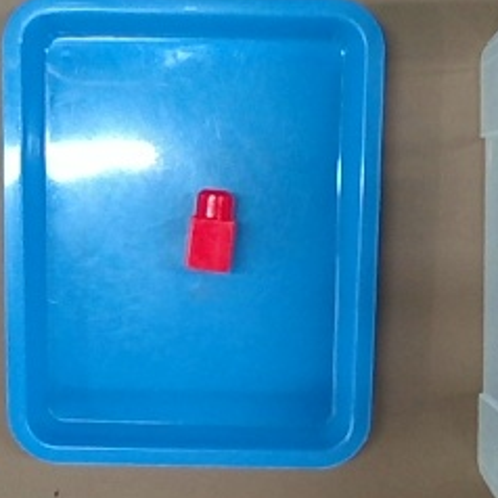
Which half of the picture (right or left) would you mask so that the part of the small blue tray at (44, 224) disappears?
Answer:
left
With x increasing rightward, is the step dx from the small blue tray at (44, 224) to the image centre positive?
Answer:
yes
